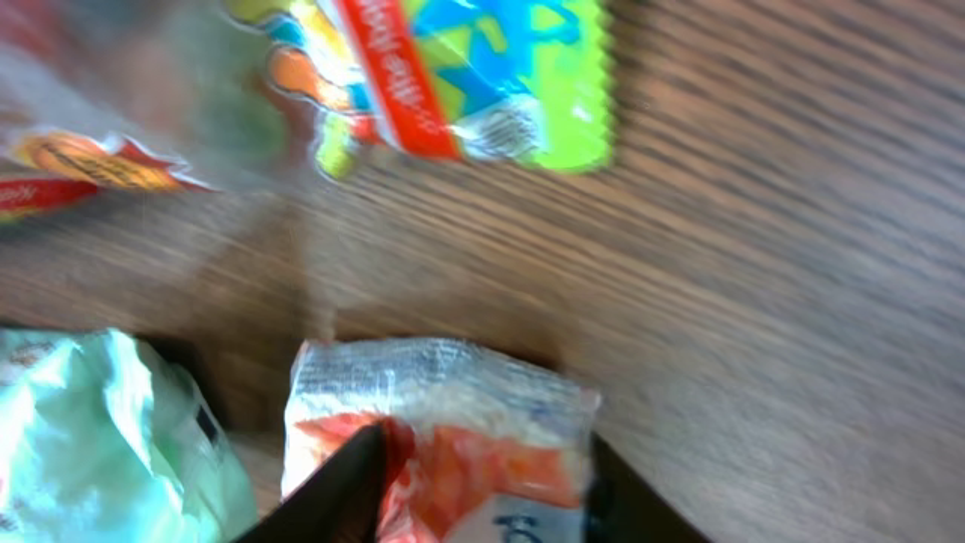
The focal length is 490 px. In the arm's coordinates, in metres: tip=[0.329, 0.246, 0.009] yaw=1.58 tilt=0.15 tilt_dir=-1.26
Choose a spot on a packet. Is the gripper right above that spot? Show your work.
Packet: pixel (484, 417)
Going straight down, the gripper lands at: (477, 449)
Offset right in the image ≈ 0.001 m
Offset up in the image ≈ 0.006 m
Image right, in the arm's axes = (cos(yaw), sin(yaw)) = (cos(1.58), sin(1.58)) = (-0.009, 1.000)
Image up, in the arm's axes = (-sin(yaw), cos(yaw)) = (-1.000, -0.009)
Move = offset right * image right + offset up * image up = 0.001 * (-0.009, 1.000) + 0.006 * (-1.000, -0.009) = (-0.006, 0.001) m
New position = tip + move = (0.329, 0.246) + (-0.006, 0.001) = (0.323, 0.247) m
Length of the move = sqrt((-0.006)^2 + 0.001^2) = 0.006 m
Lined up (within 0.02 m)? 0.006 < 0.02, so yes
